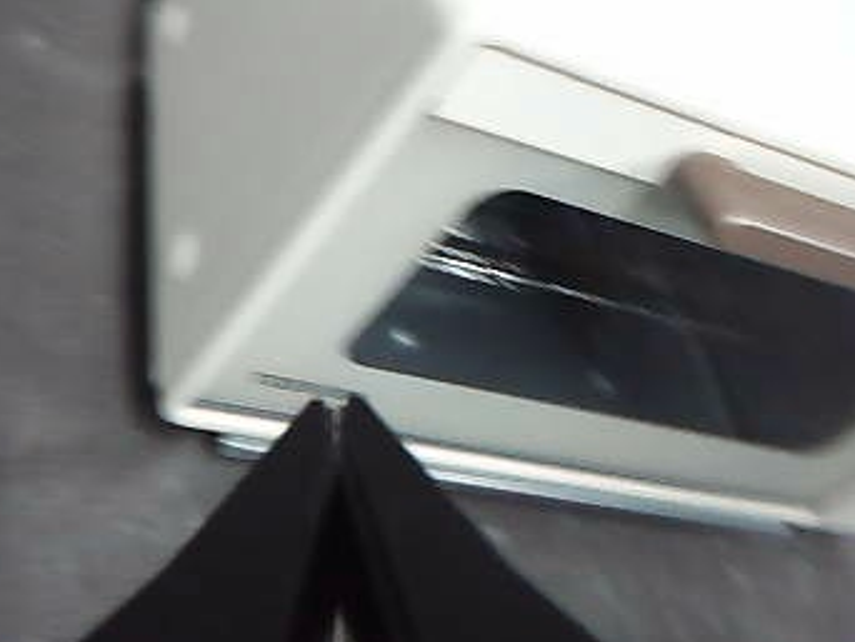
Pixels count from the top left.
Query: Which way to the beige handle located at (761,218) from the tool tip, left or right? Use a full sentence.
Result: Compared with the jaws, the beige handle located at (761,218) is off to the right.
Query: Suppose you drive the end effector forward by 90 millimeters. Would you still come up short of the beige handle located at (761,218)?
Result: yes
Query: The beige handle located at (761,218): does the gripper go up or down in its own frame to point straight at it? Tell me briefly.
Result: It's down in the gripper's frame.
